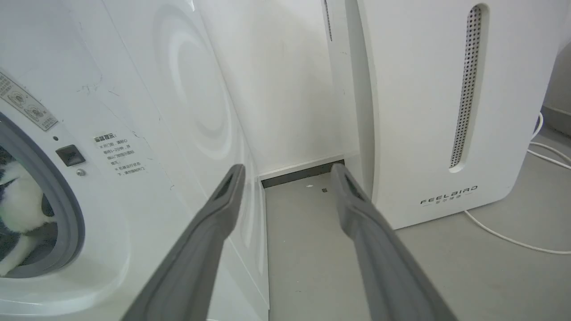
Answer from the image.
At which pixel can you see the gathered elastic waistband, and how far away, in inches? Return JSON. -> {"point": null, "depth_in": null}
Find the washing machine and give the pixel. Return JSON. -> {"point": [178, 111]}
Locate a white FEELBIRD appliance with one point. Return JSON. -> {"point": [424, 111]}
